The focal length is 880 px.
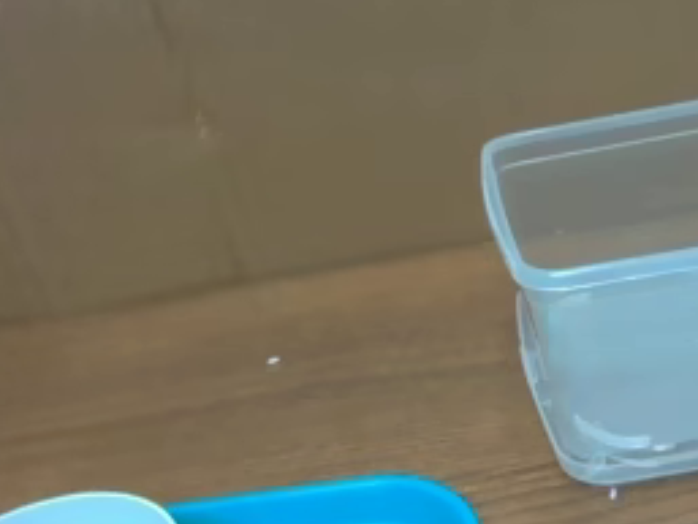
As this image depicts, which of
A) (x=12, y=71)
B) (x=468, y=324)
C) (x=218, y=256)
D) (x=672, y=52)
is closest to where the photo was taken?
(x=468, y=324)

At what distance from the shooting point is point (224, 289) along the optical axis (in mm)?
660

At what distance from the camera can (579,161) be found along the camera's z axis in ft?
1.545

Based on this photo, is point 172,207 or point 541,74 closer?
point 541,74

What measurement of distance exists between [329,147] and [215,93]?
0.083 metres

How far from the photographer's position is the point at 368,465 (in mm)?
423

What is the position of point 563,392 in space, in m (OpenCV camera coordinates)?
(0.089, 0.054, 0.357)

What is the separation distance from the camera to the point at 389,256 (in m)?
0.644

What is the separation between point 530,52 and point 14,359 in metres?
0.408

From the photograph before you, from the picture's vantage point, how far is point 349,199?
0.628 metres

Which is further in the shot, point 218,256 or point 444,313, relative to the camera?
point 218,256

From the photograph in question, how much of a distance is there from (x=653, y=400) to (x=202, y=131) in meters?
0.372

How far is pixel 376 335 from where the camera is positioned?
0.544 metres

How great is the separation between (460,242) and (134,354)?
0.774ft

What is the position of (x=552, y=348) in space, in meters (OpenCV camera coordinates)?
(0.082, 0.035, 0.346)

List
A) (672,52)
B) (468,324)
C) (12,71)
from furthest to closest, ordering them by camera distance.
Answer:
(12,71)
(672,52)
(468,324)

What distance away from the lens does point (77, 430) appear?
52.1cm

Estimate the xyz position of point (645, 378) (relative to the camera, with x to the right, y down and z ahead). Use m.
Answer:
(0.122, 0.048, 0.350)

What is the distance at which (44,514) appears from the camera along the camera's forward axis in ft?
1.203

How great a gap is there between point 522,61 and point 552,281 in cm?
28.6

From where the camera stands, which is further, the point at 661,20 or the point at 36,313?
the point at 36,313

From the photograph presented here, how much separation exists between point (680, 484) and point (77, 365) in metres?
0.400

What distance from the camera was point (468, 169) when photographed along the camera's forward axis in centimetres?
61.2
